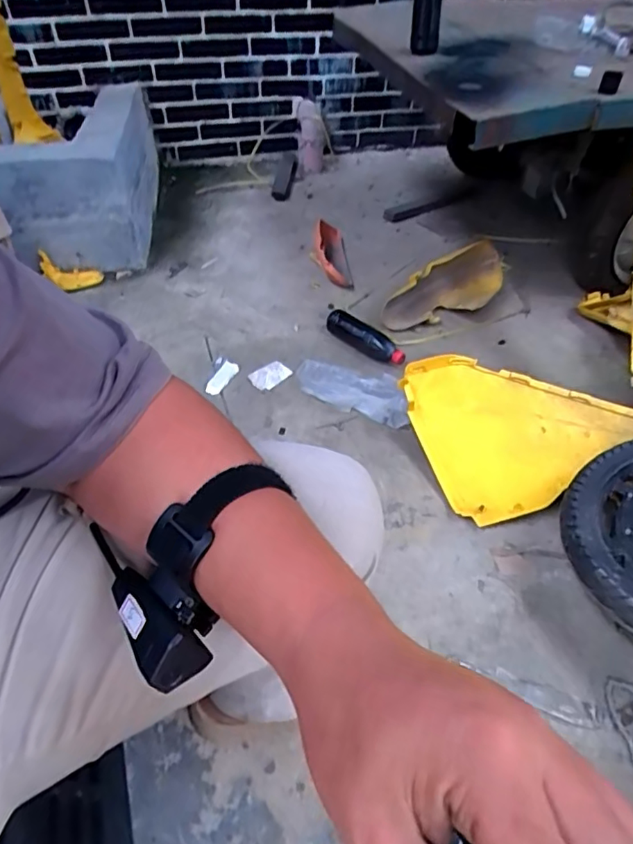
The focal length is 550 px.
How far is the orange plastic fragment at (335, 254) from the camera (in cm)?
151.7
